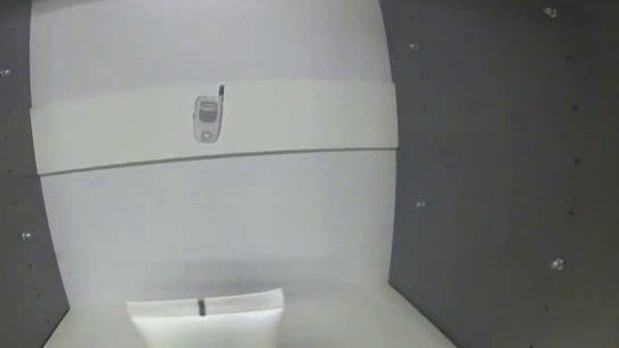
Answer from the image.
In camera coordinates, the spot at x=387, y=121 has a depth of 36.5 cm.
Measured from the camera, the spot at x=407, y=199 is 35.0 cm away.
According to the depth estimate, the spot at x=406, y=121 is 34.7 cm from the camera.
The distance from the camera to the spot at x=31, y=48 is 26.7 cm.
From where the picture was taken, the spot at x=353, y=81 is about 35.4 cm away.
